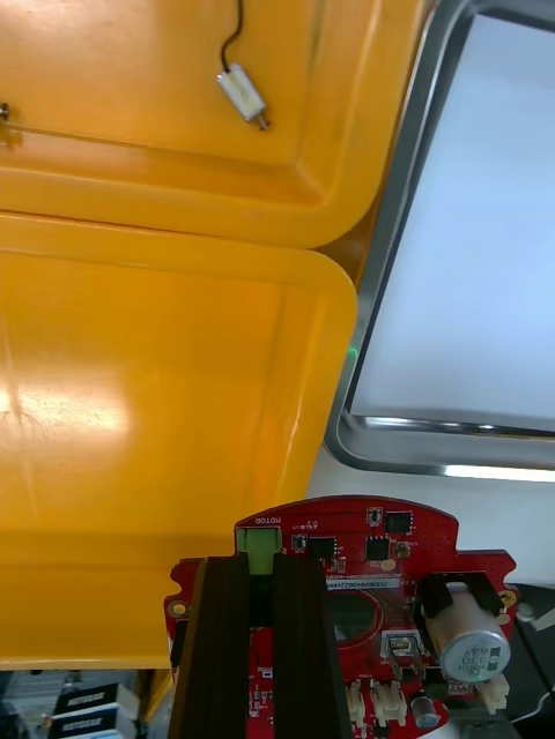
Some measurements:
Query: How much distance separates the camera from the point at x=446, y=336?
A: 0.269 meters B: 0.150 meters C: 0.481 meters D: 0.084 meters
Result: A
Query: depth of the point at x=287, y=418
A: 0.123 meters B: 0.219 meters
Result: B
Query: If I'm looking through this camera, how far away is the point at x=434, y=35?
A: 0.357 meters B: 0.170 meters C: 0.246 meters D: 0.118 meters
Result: B
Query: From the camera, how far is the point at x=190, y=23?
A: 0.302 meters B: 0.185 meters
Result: B
